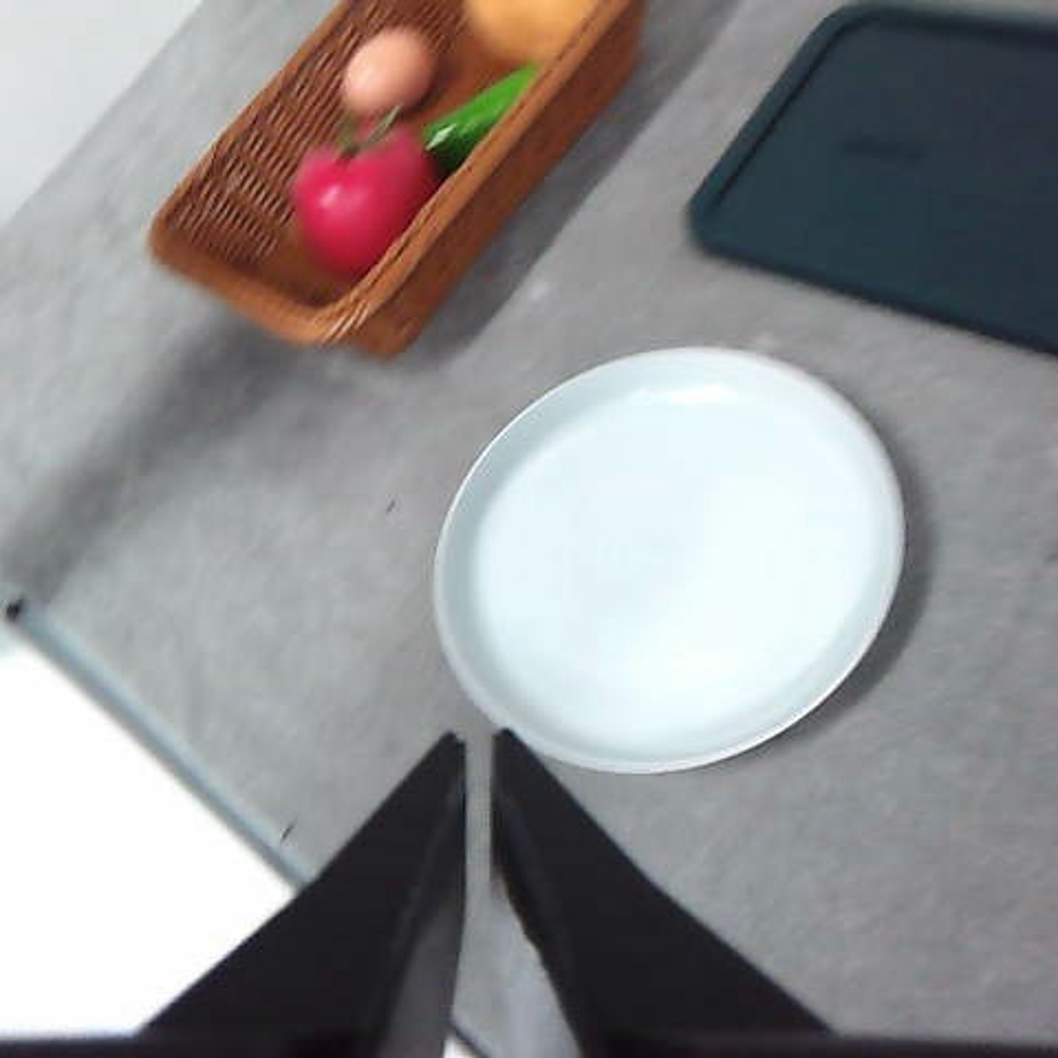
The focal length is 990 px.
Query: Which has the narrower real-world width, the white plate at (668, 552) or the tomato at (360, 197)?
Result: the tomato
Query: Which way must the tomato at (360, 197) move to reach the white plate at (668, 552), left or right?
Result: right
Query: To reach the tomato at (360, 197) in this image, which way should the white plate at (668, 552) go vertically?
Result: up
